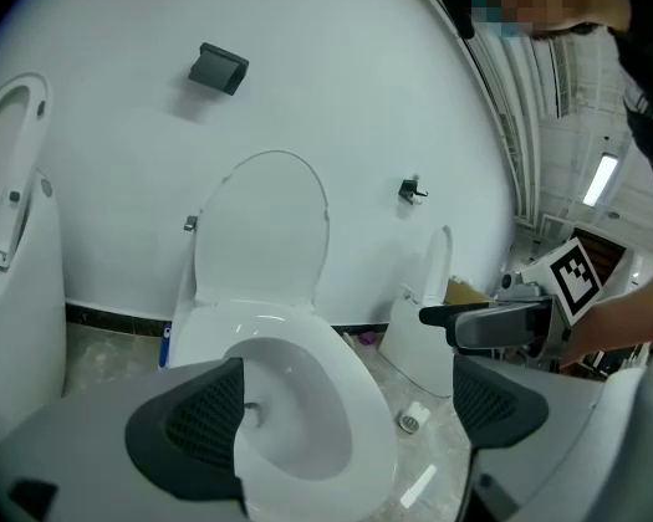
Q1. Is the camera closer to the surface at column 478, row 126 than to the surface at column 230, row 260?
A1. No

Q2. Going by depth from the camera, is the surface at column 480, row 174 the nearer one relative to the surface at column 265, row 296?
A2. No

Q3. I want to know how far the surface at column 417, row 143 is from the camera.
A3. Around 98.4 cm

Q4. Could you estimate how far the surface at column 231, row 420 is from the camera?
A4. Around 8.3 cm

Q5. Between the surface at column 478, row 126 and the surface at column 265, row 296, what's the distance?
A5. Around 225.1 cm

